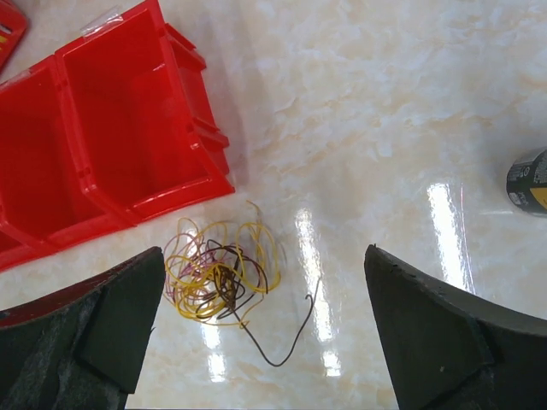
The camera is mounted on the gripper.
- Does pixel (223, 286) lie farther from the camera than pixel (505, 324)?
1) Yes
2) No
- 1
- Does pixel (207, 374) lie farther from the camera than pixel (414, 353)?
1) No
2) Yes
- 2
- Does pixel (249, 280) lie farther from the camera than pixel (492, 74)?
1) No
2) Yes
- 2
